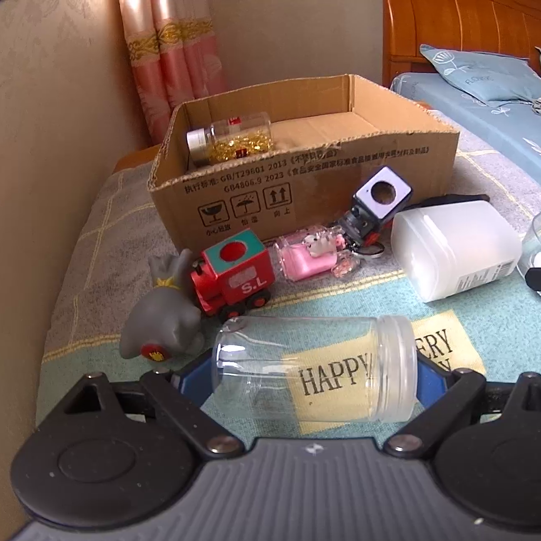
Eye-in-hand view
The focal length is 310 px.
Planning a pinch grasp: is the red toy car narrower than the 3.2cm finger gap? No
How far off is the cardboard box at (339, 128) from the red toy car at (233, 275), in centimetres? Digits only. 28.1
Please tell me the depth of the red toy car as seen from the camera. Answer in centimetres. Digits only. 17.7
How far into the scene is the cardboard box, counting from the camera, in centimetres? Digits only. 36.6
